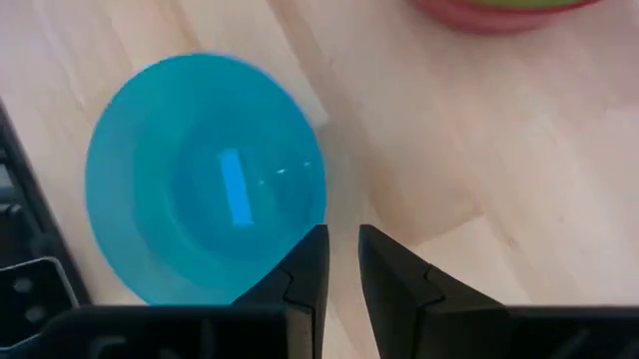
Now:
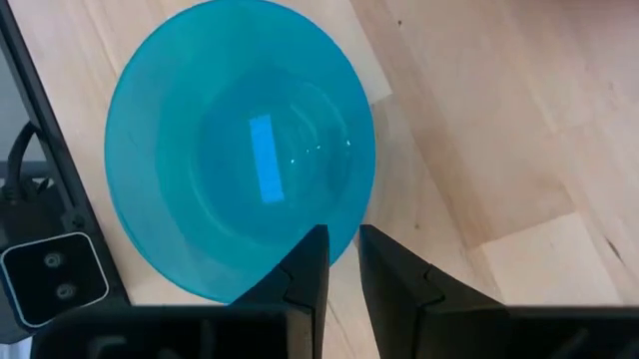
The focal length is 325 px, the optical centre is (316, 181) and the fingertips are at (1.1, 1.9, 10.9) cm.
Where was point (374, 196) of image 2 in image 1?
[326, 212]
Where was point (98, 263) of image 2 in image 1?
[67, 285]
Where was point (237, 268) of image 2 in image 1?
[208, 287]
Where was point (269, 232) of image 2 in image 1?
[239, 252]
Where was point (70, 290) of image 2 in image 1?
[38, 313]
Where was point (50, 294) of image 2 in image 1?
[20, 317]
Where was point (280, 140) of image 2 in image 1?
[247, 169]
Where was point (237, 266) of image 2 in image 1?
[208, 285]
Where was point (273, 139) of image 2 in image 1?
[241, 169]
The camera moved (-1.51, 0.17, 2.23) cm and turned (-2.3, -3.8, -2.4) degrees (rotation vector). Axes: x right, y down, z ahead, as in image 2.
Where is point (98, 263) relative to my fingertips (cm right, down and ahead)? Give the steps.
Match in image 1: (67, 285)
Lens distortion: small
Without the rotation = (67, 285) rotated by (2.3, 3.8, 2.4) degrees = (98, 257)
Shift in y = 257 - 263 = -6 px, too small to triangulate
Estimated depth ≈ 19.6 cm
Right of the camera ≈ -13.3 cm
Down from the camera ≈ 5.0 cm
From the fingertips = (right, down, depth) - fingertips = (-13.3, 5.0, 19.6) - (1.1, 1.9, 10.9) = (-14.4, 3.1, 8.7) cm
Would the fingertips close on that exact spot? no
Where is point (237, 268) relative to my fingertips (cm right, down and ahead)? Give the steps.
Match in image 1: (208, 287)
Lens distortion: small
Without the rotation = (208, 287) rotated by (2.3, 3.8, 2.4) degrees = (229, 267)
Shift in x = 229 - 237 = -8 px, too small to triangulate
Estimated depth ≈ 15.4 cm
Right of the camera = (x - centre x) * depth / focal length = (237 - 316) * 15.4 / 325 = -3.7 cm
Down from the camera = (y - centre y) * depth / focal length = (268 - 181) * 15.4 / 325 = 4.1 cm
From the fingertips = (right, down, depth) - fingertips = (-3.7, 4.1, 15.4) - (1.1, 1.9, 10.9) = (-4.8, 2.2, 4.5) cm
Would the fingertips close on that exact spot? no
